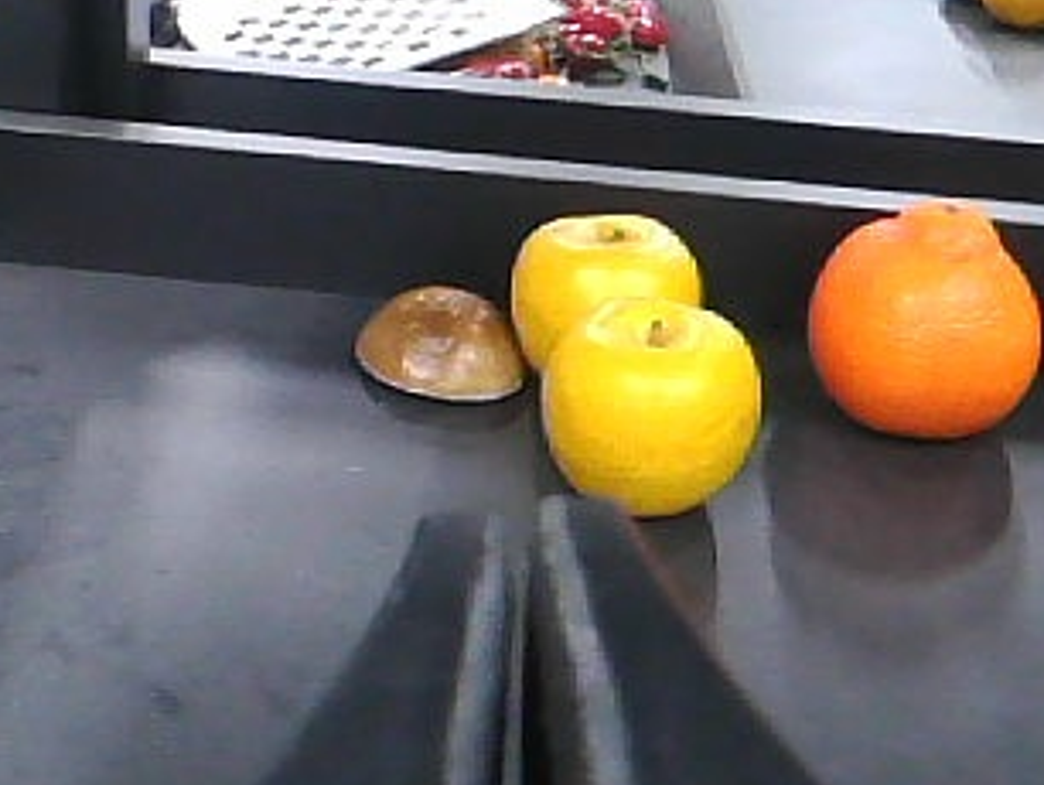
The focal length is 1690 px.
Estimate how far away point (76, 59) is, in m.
0.891
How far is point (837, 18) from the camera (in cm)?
134.3
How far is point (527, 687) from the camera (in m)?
0.107
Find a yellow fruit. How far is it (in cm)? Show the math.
Location: (653, 390)
Edges: (649, 298), (649, 517)
Span in pixels = 517 − 298 = 219 px
Physical span ≈ 9.0 cm
Distance = focal length × physical span / span in pixels = 1690 × 9.0 / 219 = 69.5 cm
